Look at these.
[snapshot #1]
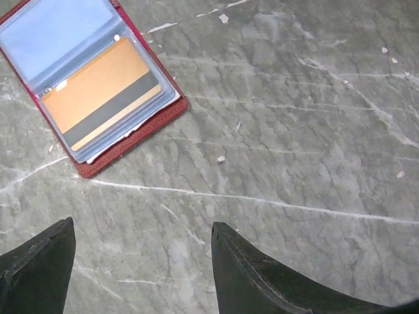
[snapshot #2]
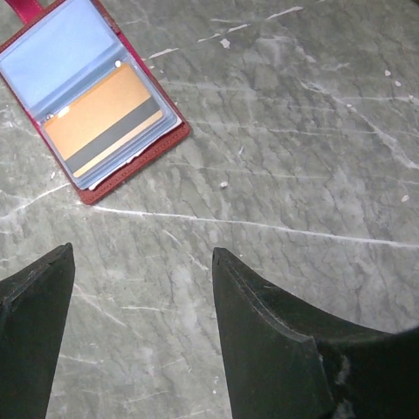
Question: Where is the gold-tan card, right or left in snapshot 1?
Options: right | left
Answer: left

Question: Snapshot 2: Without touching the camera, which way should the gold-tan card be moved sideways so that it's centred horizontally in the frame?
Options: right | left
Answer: right

